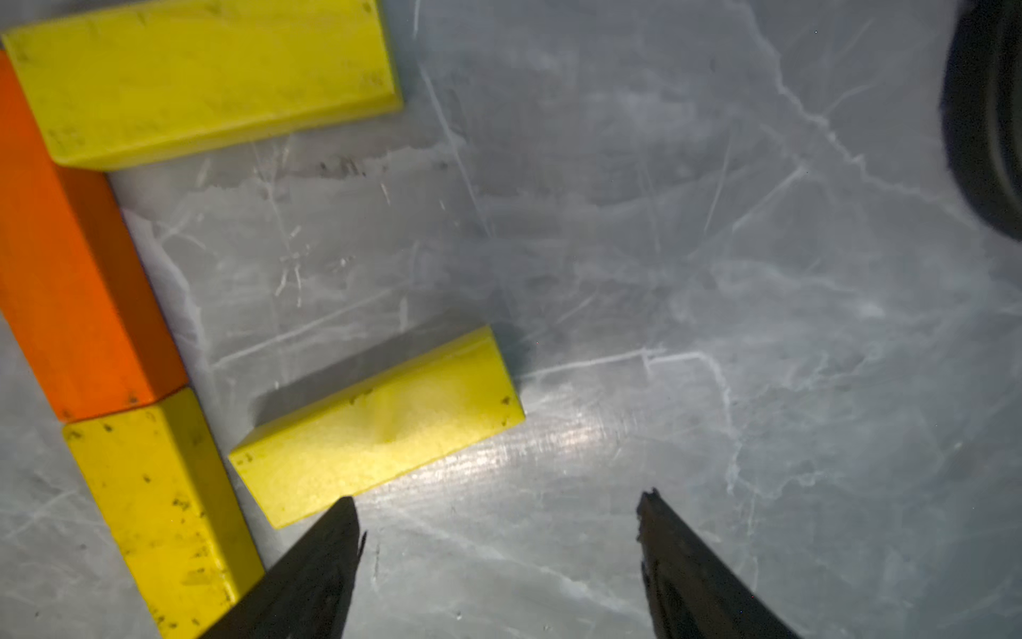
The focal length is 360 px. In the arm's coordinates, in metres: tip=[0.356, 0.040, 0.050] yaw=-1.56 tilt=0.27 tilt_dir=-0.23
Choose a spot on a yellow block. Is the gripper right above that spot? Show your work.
Yellow block: pixel (442, 402)
Going straight down, the gripper lands at: (495, 436)
Gap right in the image ≈ -0.018 m
Gap up in the image ≈ 0.020 m
Image right, in the arm's axes = (cos(yaw), sin(yaw)) = (cos(-1.56), sin(-1.56)) = (0.011, -1.000)
Image up, in the arm's axes = (-sin(yaw), cos(yaw)) = (1.000, 0.011)
Move = gap right × image right + gap up × image up = -0.018 × (0.011, -1.000) + 0.020 × (1.000, 0.011) = (0.020, 0.018) m
Target = tip + move = (0.356, 0.040) + (0.020, 0.018) = (0.376, 0.058) m
Distance to move = √(0.020² + 0.018²) = 0.027 m
Lined up (within 0.02 m)? 0.027 ≥ 0.02, so no
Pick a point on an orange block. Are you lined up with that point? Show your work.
Orange block: pixel (80, 309)
Going straight down, the gripper lands at: (495, 436)
Gap right in the image ≈ -0.117 m
Gap up in the image ≈ 0.048 m
Image right, in the arm's axes = (cos(yaw), sin(yaw)) = (cos(-1.56), sin(-1.56)) = (0.011, -1.000)
Image up, in the arm's axes = (-sin(yaw), cos(yaw)) = (1.000, 0.011)
Move = gap right × image right + gap up × image up = -0.117 × (0.011, -1.000) + 0.048 × (1.000, 0.011) = (0.047, 0.118) m
Target = tip + move = (0.356, 0.040) + (0.047, 0.118) = (0.403, 0.158) m
Distance to move = √(0.047² + 0.118²) = 0.127 m
Lined up (within 0.02 m)? 0.127 ≥ 0.02, so no
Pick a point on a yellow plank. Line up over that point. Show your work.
Yellow plank: pixel (147, 456)
Going straight down, the gripper lands at: (495, 436)
Gap right in the image ≈ -0.108 m
Gap up in the image ≈ 0.006 m (measured in the arm's xy plane; from this camera angle, the point appears below the landing spot)
Image right, in the arm's axes = (cos(yaw), sin(yaw)) = (cos(-1.56), sin(-1.56)) = (0.011, -1.000)
Image up, in the arm's axes = (-sin(yaw), cos(yaw)) = (1.000, 0.011)
Move = gap right × image right + gap up × image up = -0.108 × (0.011, -1.000) + 0.006 × (1.000, 0.011) = (0.005, 0.108) m
Target = tip + move = (0.356, 0.040) + (0.005, 0.108) = (0.361, 0.148) m
Distance to move = √(0.005² + 0.108²) = 0.108 m
Lined up already (within 0.02 m)? 0.108 ≥ 0.02, so no
